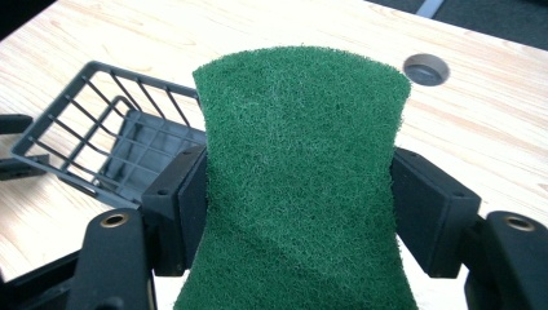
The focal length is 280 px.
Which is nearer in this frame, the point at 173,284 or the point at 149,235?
the point at 149,235

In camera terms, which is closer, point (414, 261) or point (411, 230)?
point (411, 230)

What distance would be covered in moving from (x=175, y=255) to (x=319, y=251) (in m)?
0.039

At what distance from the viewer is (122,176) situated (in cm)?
26.0

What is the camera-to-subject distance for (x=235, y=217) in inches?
3.26

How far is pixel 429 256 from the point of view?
73mm

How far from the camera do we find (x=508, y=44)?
1.068ft

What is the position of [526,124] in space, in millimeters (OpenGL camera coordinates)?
(251, 30, -277)

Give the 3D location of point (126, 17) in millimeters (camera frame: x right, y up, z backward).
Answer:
(-218, 204, -413)

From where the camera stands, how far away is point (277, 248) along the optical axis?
7.9 cm

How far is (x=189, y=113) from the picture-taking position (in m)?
0.321

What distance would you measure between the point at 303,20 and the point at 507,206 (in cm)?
30.9

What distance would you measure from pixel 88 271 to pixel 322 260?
5.5 cm

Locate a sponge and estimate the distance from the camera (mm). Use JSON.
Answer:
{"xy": [300, 175], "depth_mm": 81}

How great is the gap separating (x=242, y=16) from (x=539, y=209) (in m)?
0.393

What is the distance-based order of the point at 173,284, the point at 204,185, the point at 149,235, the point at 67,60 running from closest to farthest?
the point at 149,235 → the point at 204,185 → the point at 173,284 → the point at 67,60

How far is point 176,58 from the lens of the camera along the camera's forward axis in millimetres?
364

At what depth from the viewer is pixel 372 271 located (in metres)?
0.079
